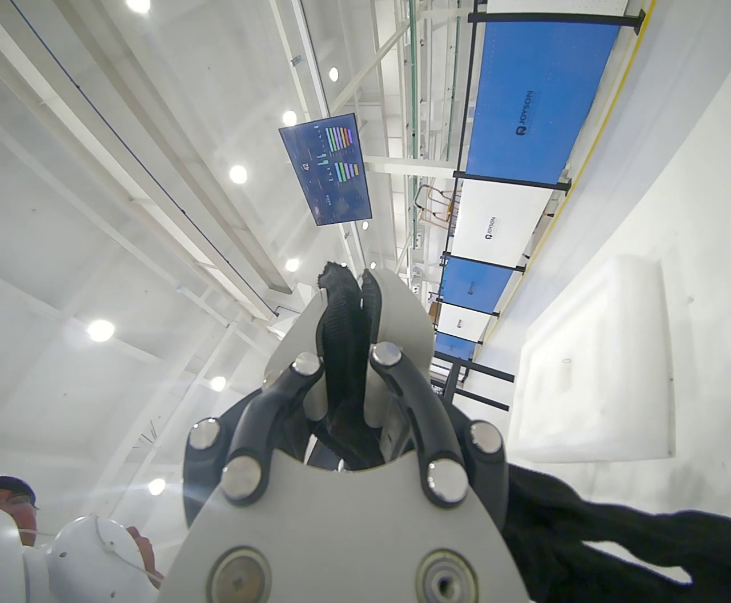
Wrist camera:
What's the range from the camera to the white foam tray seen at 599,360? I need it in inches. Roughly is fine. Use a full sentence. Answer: The range from the camera to the white foam tray seen at 599,360 is 11 in.
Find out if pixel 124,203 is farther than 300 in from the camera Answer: no
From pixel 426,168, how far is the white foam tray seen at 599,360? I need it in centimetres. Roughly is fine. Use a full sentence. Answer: The straight-line distance between pixel 426,168 and the white foam tray seen at 599,360 is 400 cm.
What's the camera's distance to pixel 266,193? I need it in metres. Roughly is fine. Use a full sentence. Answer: From the lens, pixel 266,193 is about 4.40 m away.
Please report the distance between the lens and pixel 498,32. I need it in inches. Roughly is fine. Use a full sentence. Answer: The depth of pixel 498,32 is 80 in.
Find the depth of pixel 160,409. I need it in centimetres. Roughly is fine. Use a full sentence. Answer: Relative to the camera, pixel 160,409 sits at a depth of 405 cm.
